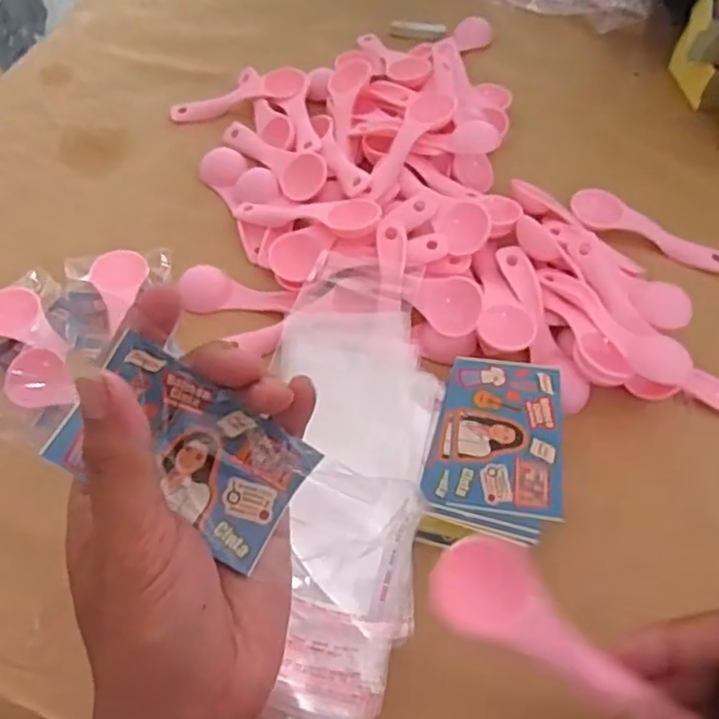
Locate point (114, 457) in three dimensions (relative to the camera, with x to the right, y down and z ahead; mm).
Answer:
(-81, 32, 211)

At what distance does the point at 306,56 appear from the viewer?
57.3cm

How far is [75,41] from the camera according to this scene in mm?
563

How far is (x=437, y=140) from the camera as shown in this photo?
454mm

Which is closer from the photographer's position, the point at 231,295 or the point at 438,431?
the point at 438,431

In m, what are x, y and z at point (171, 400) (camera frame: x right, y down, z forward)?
(-0.073, 0.016, 0.247)

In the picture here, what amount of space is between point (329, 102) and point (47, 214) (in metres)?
0.228

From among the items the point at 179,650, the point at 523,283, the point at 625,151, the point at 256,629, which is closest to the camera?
the point at 179,650

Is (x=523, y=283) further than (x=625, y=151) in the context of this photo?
No

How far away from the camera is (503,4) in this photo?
0.600 meters

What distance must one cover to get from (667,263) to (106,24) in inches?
20.64

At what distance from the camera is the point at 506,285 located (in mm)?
409

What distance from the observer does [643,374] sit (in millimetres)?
360

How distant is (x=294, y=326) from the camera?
0.388 meters

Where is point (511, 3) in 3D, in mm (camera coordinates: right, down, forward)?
(143, -335, 601)

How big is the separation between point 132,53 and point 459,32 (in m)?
0.289

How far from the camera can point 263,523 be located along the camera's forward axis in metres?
0.256

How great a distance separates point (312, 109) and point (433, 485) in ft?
1.075

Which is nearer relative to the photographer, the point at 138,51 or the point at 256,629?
the point at 256,629

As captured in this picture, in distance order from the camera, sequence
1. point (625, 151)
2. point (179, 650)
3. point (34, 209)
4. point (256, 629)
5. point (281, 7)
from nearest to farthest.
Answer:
point (179, 650), point (256, 629), point (34, 209), point (625, 151), point (281, 7)

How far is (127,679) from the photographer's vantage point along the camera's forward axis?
0.216m

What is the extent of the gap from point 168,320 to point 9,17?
119.7 centimetres

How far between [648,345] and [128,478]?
297 mm
